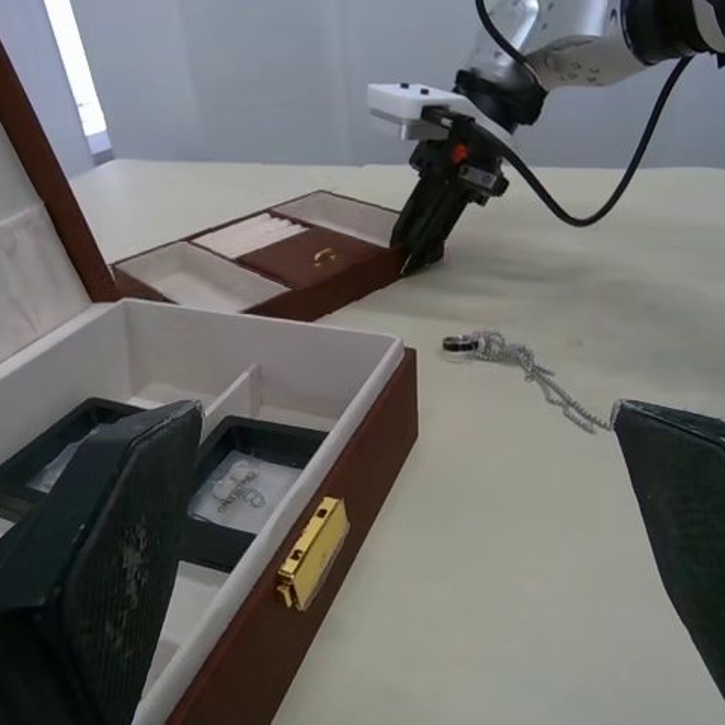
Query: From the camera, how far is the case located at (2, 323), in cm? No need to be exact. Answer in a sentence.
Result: The z-distance from the camera to the case located at (2, 323) is 28 cm.
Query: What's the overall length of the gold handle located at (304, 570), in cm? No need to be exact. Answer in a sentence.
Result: Measured along its longest side, the gold handle located at (304, 570) is about 4 cm.
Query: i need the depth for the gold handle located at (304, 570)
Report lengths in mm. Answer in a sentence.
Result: The gold handle located at (304, 570) has a depth from the camera of 176 mm.
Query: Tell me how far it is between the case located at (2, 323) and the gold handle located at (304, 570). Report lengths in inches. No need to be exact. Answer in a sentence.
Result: distance from the case located at (2, 323) to the gold handle located at (304, 570) is roughly 8 in
